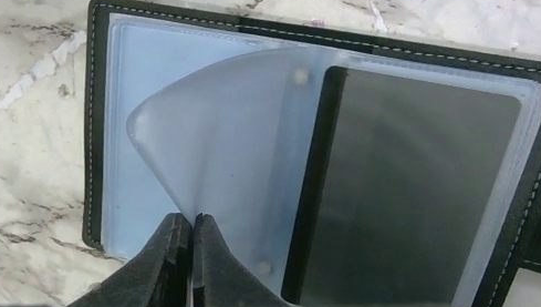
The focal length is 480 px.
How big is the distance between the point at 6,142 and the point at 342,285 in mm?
156

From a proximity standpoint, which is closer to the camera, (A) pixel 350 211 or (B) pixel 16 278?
(A) pixel 350 211

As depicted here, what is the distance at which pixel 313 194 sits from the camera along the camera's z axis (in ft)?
0.53

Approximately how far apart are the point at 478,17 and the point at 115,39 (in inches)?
4.69

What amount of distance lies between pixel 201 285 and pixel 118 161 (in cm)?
11.2

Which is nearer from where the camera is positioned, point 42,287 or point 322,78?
point 322,78

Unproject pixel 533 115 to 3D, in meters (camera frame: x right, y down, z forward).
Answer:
(0.071, -0.010, 0.140)

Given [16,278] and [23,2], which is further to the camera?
[16,278]

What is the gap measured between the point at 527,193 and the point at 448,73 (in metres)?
0.04

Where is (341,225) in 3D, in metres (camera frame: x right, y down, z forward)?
(0.023, 0.024, 0.162)

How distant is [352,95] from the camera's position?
15.1cm

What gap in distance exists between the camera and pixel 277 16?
16.0cm

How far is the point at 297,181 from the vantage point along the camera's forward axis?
0.16 m

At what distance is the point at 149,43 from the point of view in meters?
0.17

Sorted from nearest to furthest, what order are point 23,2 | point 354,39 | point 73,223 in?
point 354,39 < point 23,2 < point 73,223

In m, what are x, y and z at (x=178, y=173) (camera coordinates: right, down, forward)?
(-0.028, 0.006, 0.142)

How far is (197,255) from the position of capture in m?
0.10

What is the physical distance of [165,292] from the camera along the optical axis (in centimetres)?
8.4

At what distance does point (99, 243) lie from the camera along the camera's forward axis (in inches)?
7.87

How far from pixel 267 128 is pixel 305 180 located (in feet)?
0.07

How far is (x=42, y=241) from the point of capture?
0.696 ft

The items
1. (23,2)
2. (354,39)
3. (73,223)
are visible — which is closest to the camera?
(354,39)
